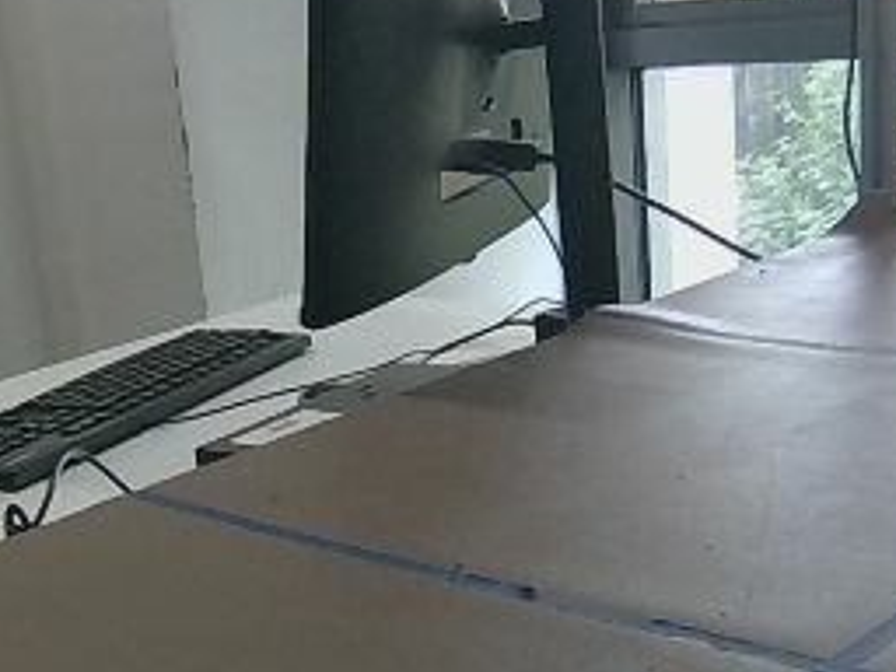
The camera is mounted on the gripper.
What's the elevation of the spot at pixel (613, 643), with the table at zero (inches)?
Its height is 0.0 inches.
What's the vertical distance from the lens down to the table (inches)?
It's 9.9 inches up.
